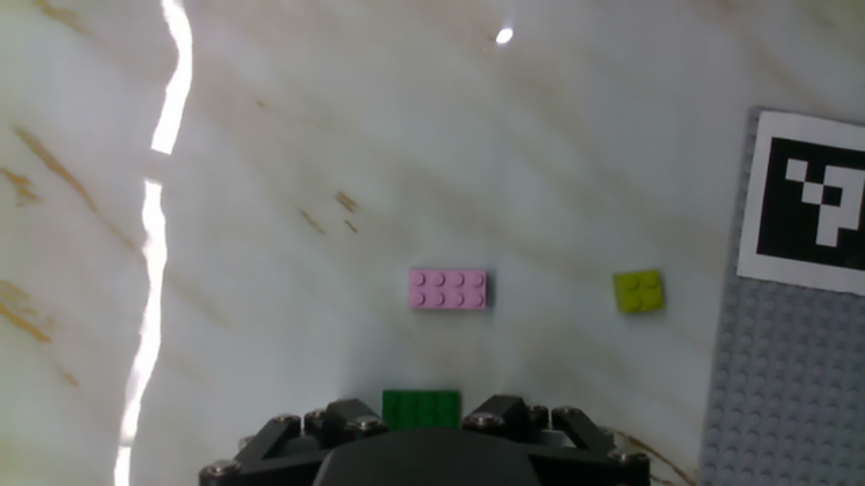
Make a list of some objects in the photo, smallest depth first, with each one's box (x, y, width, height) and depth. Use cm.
1. pink lego brick: [410, 269, 77, 40], 25.0 cm
2. gray lego baseplate: [699, 109, 166, 377], 25.7 cm

